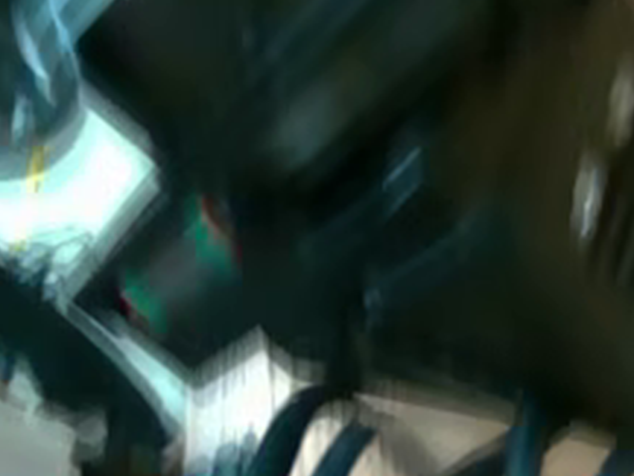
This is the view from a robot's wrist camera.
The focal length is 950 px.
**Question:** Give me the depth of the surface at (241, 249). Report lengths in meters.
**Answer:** 0.126 meters

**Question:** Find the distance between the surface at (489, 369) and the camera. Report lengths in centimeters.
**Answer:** 13.0 centimeters

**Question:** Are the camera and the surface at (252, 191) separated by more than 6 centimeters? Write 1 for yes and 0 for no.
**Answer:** 1

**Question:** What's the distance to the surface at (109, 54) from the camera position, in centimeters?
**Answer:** 11.5 centimeters

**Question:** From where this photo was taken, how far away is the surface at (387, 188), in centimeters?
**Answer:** 11.0 centimeters

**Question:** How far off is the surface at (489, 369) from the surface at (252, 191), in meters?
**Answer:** 0.041 meters

